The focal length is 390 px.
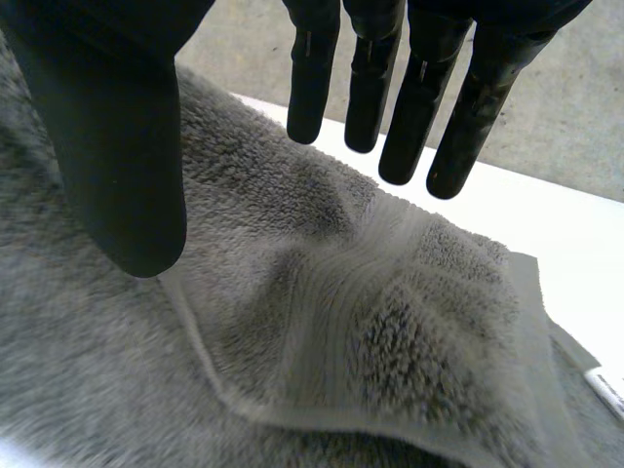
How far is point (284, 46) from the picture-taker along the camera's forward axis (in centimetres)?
71.4

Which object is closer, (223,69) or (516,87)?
(516,87)

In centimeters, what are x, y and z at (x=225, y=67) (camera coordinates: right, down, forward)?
(-17.2, -33.9, 79.5)

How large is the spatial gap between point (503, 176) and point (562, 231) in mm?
135

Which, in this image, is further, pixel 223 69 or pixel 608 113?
pixel 223 69

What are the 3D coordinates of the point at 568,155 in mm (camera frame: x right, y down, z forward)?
(377, -109, 551)

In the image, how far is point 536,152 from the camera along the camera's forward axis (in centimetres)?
56.9

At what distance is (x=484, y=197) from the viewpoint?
0.471 meters

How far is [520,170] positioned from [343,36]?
363 mm

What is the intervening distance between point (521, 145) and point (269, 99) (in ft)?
1.515

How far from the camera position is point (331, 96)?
27.43 inches

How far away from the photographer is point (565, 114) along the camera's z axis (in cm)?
53.8

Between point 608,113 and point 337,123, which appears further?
point 337,123

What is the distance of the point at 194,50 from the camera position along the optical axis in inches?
32.30

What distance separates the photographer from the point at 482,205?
1.488 feet

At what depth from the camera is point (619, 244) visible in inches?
17.60

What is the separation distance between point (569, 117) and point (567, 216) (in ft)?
0.526

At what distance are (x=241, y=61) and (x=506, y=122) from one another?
50.8cm

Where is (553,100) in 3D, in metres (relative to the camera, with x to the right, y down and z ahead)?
(0.347, -0.184, 0.539)

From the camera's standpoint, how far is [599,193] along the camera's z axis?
545 millimetres

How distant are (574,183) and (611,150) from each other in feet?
0.198
